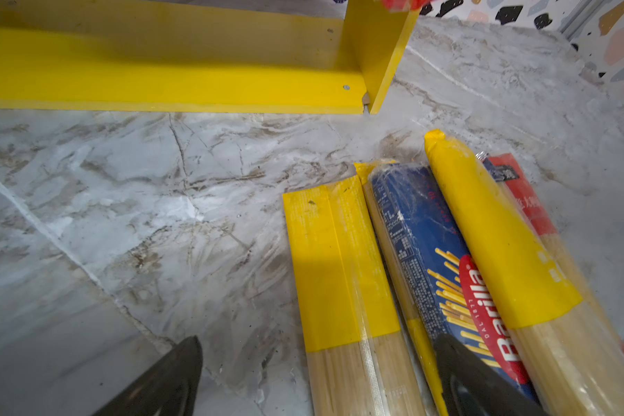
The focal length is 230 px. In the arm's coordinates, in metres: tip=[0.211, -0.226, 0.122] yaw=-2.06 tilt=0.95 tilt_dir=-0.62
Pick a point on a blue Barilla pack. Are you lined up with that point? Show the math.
Blue Barilla pack: pixel (455, 304)
Spot straight below the gripper: (293, 350)
Error right in the image ≈ 0.111 m
Error up in the image ≈ 0.027 m
Image right, in the arm's axes = (cos(yaw), sin(yaw)) = (cos(-2.06), sin(-2.06)) = (-0.470, -0.883)
Image up, in the arm's axes = (-sin(yaw), cos(yaw)) = (0.883, -0.470)
Move = error right × image right + error up × image up = 0.111 × (-0.470, -0.883) + 0.027 × (0.883, -0.470) = (-0.028, -0.111) m
Target = tip + move = (0.211, -0.226) + (-0.028, -0.111) = (0.183, -0.337) m
Distance to move = √((-0.028)² + (-0.111)²) = 0.114 m
Lined up (within 0.02 m)? 0.114 ≥ 0.02, so no
